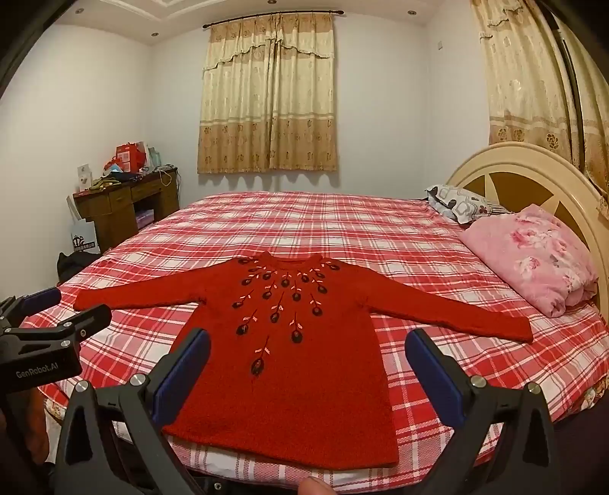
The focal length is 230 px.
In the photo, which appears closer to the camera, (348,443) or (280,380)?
(348,443)

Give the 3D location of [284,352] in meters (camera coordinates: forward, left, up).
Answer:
(0.360, 0.039, -0.151)

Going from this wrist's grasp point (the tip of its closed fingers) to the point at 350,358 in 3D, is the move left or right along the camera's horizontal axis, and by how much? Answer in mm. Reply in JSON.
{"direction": "right", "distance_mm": 68}

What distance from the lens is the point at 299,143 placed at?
216.7cm

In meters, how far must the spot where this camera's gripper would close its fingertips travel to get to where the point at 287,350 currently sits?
0.262

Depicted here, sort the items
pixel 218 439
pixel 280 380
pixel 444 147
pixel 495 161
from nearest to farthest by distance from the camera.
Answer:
pixel 218 439 → pixel 280 380 → pixel 495 161 → pixel 444 147

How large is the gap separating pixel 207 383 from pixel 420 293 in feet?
1.588

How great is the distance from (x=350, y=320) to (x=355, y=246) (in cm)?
37.6

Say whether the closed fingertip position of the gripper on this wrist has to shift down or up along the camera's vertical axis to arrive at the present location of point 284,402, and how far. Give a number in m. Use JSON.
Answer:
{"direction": "down", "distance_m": 0.157}

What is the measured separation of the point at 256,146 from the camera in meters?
2.171

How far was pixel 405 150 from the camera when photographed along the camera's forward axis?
7.005 feet

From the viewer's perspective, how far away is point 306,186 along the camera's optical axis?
2.426 m

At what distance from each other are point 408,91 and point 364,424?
275.6 cm

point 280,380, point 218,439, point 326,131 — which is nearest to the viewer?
point 218,439

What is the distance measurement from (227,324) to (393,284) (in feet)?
1.287

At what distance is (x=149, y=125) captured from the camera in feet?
6.677

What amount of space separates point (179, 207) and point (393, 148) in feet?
8.550

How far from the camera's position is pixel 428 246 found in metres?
0.777

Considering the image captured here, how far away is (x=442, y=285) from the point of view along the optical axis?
543 mm

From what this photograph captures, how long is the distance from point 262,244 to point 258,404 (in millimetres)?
554

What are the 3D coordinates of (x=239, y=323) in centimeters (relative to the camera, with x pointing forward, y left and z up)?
(41.3, 12.9, -12.0)

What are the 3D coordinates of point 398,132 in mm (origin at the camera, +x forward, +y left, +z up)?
(2060, -958, 1349)

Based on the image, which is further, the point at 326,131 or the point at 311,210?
the point at 326,131

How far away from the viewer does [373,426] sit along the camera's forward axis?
0.231m

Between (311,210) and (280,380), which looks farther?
(311,210)

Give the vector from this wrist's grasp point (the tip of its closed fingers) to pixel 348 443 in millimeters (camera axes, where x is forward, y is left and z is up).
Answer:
(82, -48, -184)

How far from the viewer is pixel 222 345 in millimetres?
359
